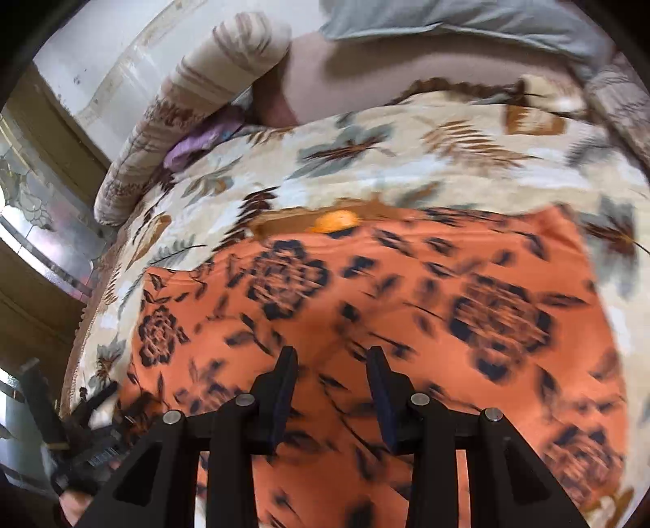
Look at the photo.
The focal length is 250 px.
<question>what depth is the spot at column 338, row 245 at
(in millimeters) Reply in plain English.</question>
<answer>Seen from the camera, the spot at column 338, row 245 lies at a depth of 205 millimeters.</answer>
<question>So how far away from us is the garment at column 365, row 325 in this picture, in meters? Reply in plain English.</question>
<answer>Looking through the camera, the garment at column 365, row 325 is about 0.167 meters away.</answer>
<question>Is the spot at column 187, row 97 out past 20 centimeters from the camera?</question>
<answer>Yes</answer>
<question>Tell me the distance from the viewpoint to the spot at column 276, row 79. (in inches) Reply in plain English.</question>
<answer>The spot at column 276, row 79 has a depth from the camera of 14.5 inches.</answer>
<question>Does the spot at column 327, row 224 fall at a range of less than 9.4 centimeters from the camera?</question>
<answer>No</answer>
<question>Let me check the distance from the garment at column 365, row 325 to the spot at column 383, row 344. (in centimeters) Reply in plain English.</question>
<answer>The straight-line distance between the garment at column 365, row 325 and the spot at column 383, row 344 is 1.9 centimeters.</answer>
